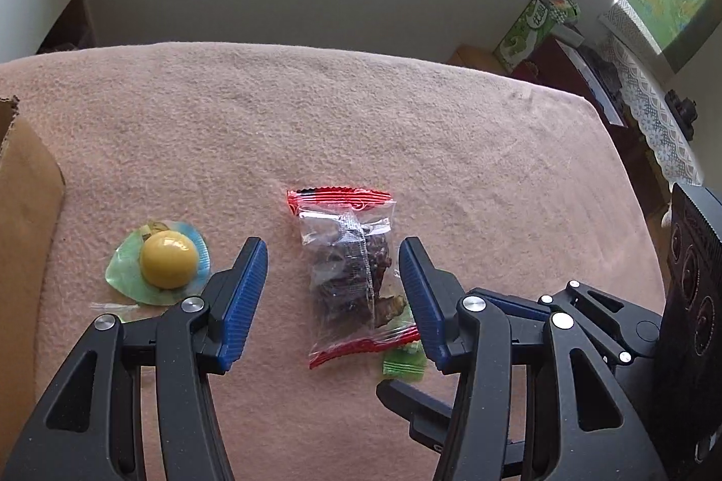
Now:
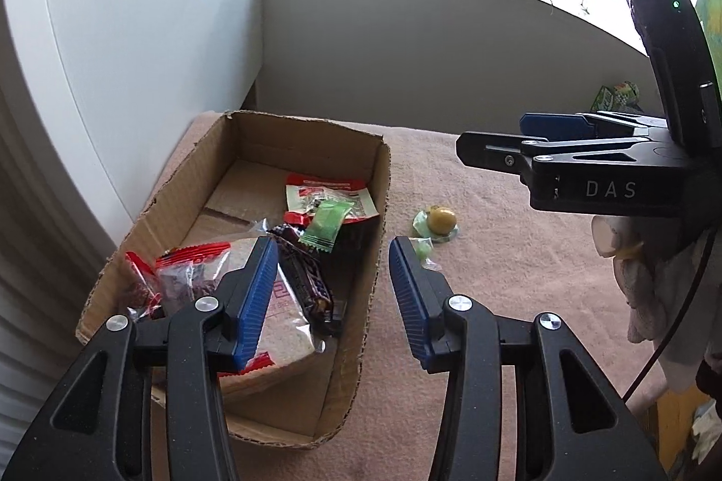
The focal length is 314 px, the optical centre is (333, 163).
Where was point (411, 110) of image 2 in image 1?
[275, 12]
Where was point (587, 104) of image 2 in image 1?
[512, 15]
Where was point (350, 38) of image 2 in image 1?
out of view
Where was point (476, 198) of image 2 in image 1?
[271, 187]
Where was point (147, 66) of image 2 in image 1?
out of view
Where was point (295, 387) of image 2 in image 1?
out of view
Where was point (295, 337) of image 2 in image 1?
out of view
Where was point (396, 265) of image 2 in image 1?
on the gripper
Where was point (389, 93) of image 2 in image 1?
out of view
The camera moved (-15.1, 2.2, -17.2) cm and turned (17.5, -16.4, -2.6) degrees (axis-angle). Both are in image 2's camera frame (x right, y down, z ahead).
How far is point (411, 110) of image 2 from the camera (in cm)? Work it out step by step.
Same point in image 1: (275, 12)
Lens distortion: too large to triangulate
Estimated depth ≈ 88.7 cm
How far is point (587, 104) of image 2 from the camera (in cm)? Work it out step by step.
Same point in image 1: (512, 15)
Lens distortion: too large to triangulate
Estimated depth ≈ 82.1 cm
